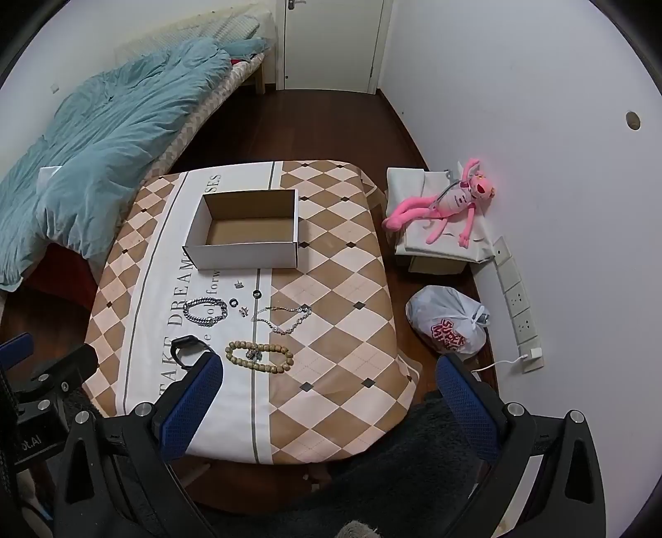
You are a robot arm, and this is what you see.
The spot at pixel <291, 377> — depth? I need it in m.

0.330 m

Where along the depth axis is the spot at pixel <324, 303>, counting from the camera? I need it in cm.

39.1 cm

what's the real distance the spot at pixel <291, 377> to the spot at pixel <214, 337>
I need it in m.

0.130 m

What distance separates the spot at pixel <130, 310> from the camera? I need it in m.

0.349 m

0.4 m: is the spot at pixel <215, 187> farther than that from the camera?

yep

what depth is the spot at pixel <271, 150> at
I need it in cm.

129.6 cm

